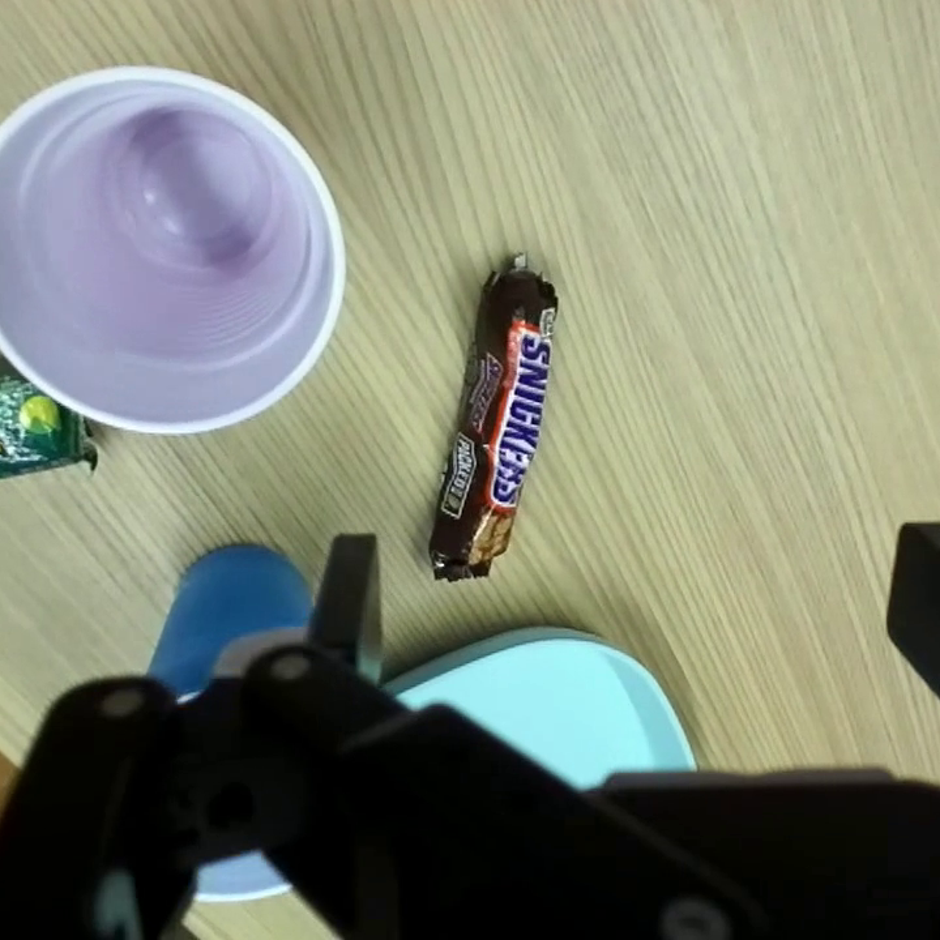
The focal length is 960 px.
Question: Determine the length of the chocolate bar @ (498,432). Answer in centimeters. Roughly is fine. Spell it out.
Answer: Thirteen centimetres.

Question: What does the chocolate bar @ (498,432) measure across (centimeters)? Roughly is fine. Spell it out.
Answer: Three centimetres.

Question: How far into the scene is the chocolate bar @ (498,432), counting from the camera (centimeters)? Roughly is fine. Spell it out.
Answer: Thirty-seven centimetres.

